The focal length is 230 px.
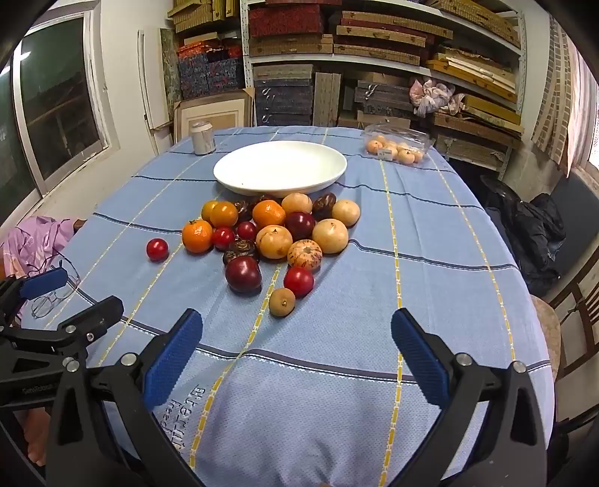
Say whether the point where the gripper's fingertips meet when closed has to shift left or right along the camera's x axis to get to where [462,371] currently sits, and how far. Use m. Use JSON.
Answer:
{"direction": "right", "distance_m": 0.056}

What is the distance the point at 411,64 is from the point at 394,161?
1.073m

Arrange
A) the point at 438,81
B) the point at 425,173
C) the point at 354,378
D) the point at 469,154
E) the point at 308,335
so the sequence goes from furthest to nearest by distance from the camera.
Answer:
the point at 469,154
the point at 438,81
the point at 425,173
the point at 308,335
the point at 354,378

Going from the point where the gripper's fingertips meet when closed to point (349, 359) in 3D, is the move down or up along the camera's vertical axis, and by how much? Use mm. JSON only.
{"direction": "down", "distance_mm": 69}

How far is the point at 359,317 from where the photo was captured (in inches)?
8.92

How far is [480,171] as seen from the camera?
1154 mm

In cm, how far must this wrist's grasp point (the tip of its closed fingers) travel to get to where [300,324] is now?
9.0

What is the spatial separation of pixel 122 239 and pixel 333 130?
67.0cm

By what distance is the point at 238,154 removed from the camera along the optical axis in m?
0.479

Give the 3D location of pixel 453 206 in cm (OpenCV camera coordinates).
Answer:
(30.9, -7.8, 37.0)

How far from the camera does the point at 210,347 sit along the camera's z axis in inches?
8.01

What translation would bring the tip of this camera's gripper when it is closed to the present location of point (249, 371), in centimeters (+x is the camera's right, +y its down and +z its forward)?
(-4.2, 7.2, 4.8)

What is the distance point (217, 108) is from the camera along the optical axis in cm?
129.1

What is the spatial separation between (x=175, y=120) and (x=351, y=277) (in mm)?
1775

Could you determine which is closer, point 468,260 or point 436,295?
point 436,295

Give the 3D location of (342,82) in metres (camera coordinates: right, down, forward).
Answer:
(0.305, -1.073, 1.202)

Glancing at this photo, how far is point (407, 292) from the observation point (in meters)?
0.246

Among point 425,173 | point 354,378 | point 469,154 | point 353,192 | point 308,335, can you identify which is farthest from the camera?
point 469,154

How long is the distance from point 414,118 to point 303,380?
1.544 meters

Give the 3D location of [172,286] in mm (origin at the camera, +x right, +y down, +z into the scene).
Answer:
(-158, 50, 259)

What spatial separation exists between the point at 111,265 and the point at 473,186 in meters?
1.878

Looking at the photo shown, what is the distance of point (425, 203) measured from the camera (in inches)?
14.78

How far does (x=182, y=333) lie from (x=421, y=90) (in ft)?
5.211

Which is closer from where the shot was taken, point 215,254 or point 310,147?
point 215,254

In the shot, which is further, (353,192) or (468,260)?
(353,192)

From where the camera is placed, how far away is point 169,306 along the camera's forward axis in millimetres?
236

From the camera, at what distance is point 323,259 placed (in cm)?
28.8
